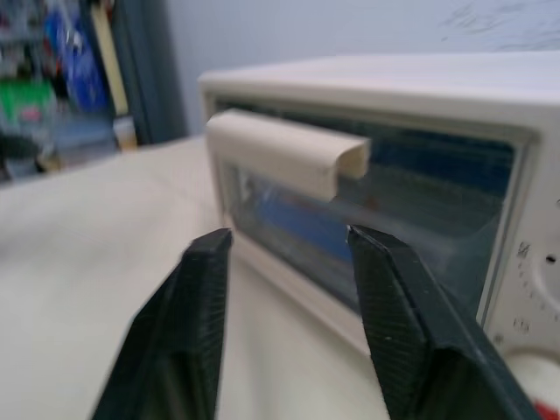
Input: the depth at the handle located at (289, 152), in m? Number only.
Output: 0.185
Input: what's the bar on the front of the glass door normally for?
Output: Pulling the door open
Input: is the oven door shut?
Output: Yes, it's shut.
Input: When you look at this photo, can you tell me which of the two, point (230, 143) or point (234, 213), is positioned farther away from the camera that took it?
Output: point (234, 213)
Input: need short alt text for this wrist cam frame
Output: Black gripper fingers facing a white countertop oven
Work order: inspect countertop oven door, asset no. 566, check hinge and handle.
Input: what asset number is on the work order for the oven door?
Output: The asset number is 566.
